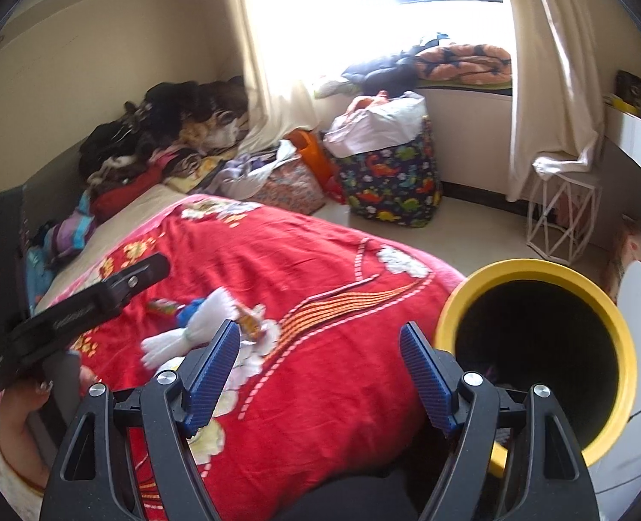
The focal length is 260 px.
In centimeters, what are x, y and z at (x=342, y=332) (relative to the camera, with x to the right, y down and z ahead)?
(2.4, 7.6, 27.0)

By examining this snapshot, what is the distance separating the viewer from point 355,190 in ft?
4.157

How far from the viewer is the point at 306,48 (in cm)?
143.3

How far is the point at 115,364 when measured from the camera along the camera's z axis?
27.3 centimetres

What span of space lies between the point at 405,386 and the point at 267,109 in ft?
5.705

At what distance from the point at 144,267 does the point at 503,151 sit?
56.81 inches

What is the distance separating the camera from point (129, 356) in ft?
0.927

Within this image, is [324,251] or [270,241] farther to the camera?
[270,241]

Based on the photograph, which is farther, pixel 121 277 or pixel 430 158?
pixel 430 158

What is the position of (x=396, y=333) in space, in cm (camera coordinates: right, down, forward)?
(8.1, 7.8, 26.4)

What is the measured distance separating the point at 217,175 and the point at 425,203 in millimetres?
1212

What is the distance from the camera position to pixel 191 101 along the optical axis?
129.2cm

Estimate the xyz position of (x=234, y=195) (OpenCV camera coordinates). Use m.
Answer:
(-0.476, -0.359, 1.373)

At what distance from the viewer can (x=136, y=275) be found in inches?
5.15

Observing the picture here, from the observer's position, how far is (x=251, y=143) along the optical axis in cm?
156.0

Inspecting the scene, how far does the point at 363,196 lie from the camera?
1.248 metres

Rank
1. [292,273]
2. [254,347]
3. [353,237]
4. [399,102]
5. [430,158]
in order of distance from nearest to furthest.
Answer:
[254,347] < [292,273] < [353,237] < [399,102] < [430,158]

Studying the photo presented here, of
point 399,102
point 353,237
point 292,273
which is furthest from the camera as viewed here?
point 399,102

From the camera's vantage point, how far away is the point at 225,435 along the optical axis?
0.194 metres

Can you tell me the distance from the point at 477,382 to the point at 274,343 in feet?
0.777

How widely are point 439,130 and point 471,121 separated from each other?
7.57 inches

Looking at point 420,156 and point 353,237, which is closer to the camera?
point 353,237

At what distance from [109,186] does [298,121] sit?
1.288m
